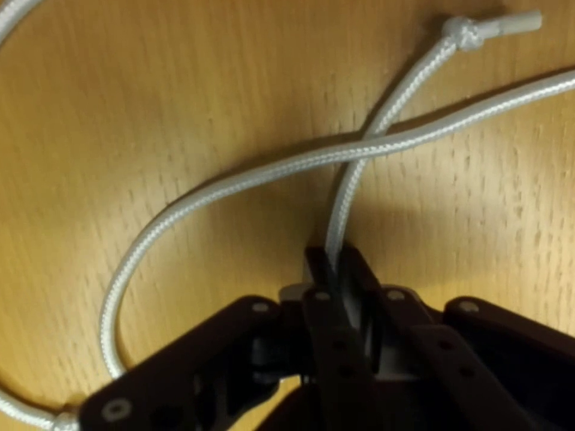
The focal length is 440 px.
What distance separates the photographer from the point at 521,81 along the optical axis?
156mm

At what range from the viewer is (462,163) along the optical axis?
6.46 inches

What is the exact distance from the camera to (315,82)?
151mm

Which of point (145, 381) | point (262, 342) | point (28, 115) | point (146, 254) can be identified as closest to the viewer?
point (145, 381)

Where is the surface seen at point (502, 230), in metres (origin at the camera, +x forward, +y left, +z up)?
(0.174, -0.081, -0.006)

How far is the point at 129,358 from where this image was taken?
0.182 metres

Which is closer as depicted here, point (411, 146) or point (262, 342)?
point (262, 342)

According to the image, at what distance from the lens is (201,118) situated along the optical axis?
0.497ft

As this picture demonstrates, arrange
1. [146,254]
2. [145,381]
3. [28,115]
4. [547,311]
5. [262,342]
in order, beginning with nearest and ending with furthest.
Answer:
1. [145,381]
2. [262,342]
3. [28,115]
4. [146,254]
5. [547,311]

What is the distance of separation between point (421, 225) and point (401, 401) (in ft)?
0.300

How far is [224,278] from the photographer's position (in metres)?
0.173

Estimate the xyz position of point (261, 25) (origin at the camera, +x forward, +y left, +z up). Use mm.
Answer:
(144, 9, 62)

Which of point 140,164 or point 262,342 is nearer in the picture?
point 262,342

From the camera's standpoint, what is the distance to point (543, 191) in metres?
0.170

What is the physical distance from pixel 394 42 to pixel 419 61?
11mm

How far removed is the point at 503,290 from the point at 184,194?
13.1 centimetres

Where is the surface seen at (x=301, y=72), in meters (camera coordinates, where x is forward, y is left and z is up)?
(0.149, -0.005, 0.048)

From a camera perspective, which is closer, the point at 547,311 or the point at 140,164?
the point at 140,164

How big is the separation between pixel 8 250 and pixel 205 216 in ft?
0.256

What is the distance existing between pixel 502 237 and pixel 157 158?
0.133 metres

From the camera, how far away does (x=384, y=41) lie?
14.8 centimetres

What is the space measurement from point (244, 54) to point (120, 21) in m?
0.042

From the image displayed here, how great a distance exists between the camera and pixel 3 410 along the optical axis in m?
0.180
